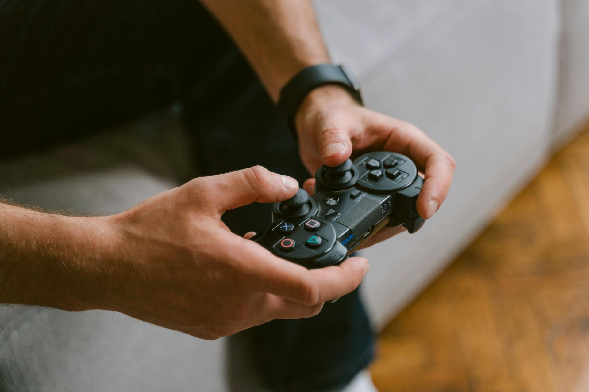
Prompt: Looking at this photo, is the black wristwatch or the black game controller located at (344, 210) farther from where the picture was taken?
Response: The more distant is the black wristwatch.

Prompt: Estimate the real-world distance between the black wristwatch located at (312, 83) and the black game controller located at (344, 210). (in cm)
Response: roughly 15.5 cm

